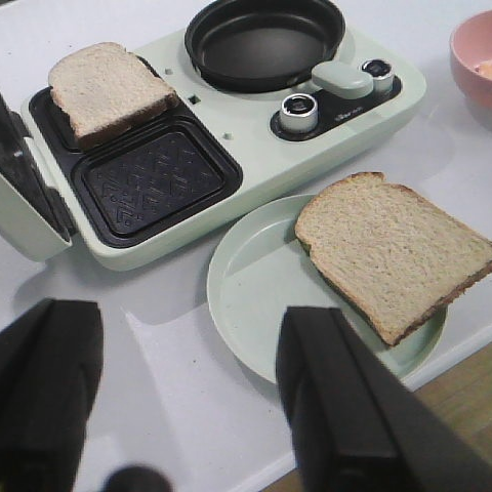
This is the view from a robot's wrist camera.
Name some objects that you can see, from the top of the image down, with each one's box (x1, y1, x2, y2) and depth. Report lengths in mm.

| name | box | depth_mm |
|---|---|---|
| black frying pan | [184, 0, 345, 93] | 551 |
| bread sandwich | [48, 42, 178, 150] | 508 |
| light green plate | [207, 195, 446, 382] | 435 |

